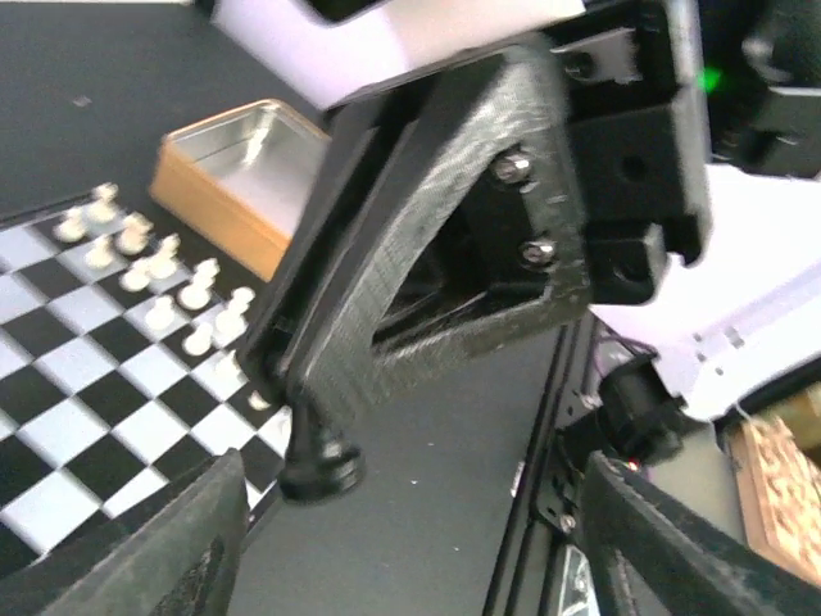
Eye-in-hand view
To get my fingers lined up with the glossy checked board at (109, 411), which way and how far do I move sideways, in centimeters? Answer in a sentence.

Measured sideways from the fingers, the position of the glossy checked board at (109, 411) is 18.9 cm left.

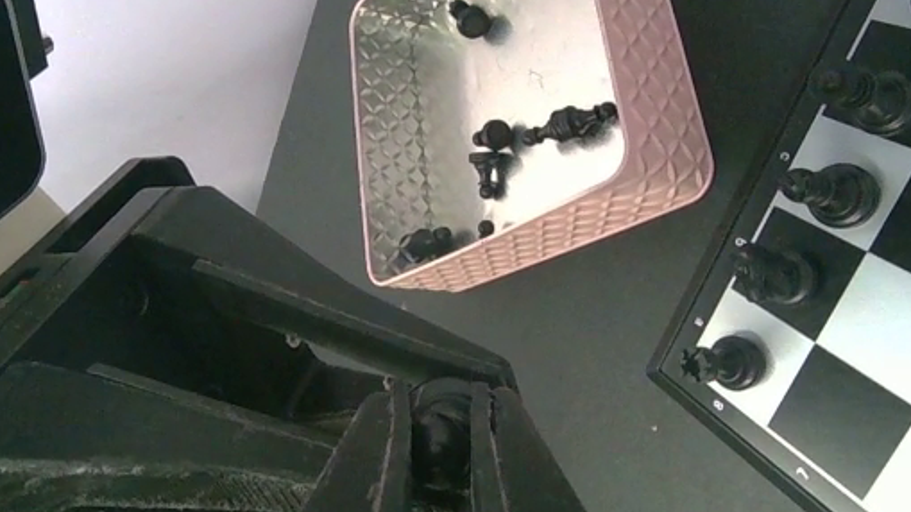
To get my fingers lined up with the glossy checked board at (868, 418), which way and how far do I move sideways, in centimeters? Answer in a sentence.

Measured sideways from the fingers, the position of the glossy checked board at (868, 418) is 12.4 cm right.

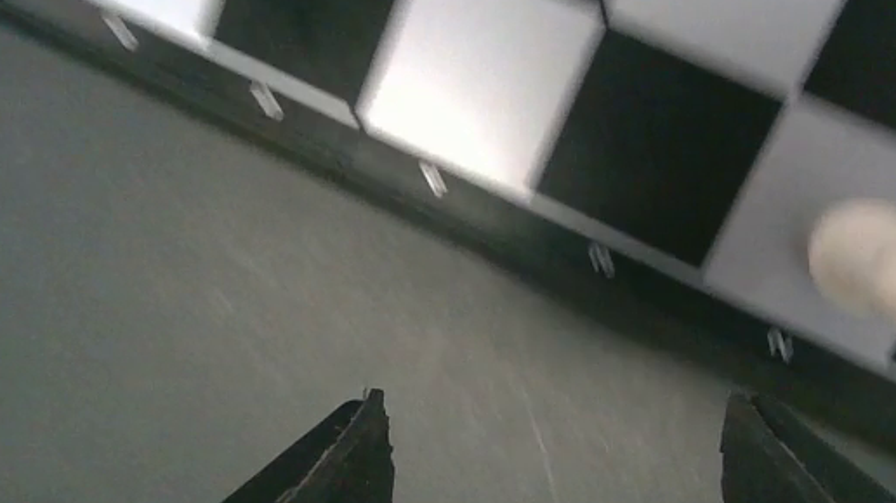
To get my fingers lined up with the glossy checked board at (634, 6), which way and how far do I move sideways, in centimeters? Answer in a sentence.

Measured sideways from the fingers, the position of the glossy checked board at (634, 6) is 1.2 cm right.

